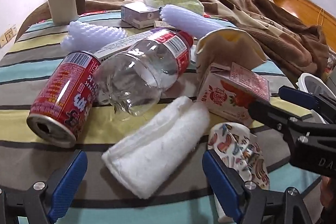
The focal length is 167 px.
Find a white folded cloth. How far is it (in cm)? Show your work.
Pixel: (158, 146)
Opposite edges: (145, 124), (179, 165)
Apparent span = √((179 − 145)² + (165 − 124)²) = 53 px
True span ≈ 4.2 cm
Distance = focal length × true span / apparent span = 167 × 4.2 / 53 = 13.2 cm
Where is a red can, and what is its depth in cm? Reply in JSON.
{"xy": [61, 100], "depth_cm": 11.5}
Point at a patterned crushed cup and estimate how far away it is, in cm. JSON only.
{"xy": [236, 148], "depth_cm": 11.4}
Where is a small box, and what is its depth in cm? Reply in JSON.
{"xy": [139, 13], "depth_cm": 27.7}
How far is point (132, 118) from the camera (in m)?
0.164
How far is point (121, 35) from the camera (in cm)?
21.0
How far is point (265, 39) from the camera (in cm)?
46.9
